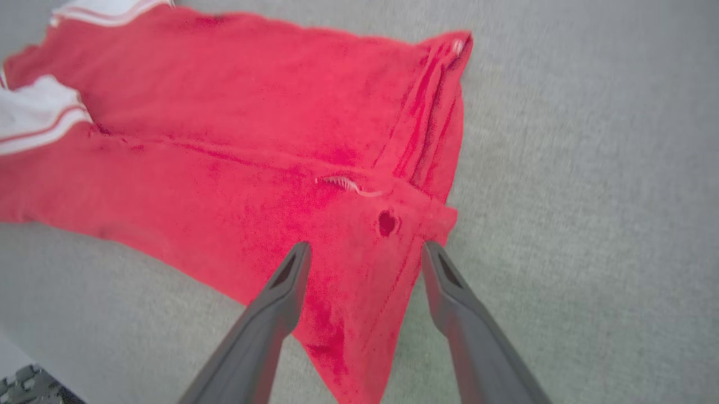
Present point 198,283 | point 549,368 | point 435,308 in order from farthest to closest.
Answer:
point 198,283
point 549,368
point 435,308

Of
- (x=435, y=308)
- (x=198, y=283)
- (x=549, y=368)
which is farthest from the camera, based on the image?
(x=198, y=283)

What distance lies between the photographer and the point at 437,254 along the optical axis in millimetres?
97

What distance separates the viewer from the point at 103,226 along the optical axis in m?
0.190

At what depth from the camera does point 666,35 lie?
0.195 m

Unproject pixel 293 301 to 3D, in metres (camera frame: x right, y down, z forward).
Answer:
(-0.019, 0.029, 0.083)

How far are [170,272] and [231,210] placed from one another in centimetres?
6.2

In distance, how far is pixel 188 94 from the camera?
214 mm

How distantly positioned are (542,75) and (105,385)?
0.370 meters

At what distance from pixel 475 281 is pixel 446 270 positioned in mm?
77

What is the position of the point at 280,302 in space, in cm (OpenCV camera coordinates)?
(-2.2, 2.8, 7.8)

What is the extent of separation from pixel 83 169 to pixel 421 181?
9.73 inches

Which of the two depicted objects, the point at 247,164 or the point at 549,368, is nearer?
the point at 549,368

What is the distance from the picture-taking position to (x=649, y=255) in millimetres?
148

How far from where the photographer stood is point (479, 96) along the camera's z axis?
0.608 ft

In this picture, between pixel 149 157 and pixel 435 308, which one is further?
pixel 149 157

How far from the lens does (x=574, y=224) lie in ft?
0.512

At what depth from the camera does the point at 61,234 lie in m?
0.208

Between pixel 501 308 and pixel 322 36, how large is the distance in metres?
0.222

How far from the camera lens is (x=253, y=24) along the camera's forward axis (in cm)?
22.4

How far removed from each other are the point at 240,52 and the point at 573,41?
0.251 meters

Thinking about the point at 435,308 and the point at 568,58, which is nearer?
the point at 435,308

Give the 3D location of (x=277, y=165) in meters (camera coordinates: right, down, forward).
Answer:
(-0.052, -0.023, 0.177)
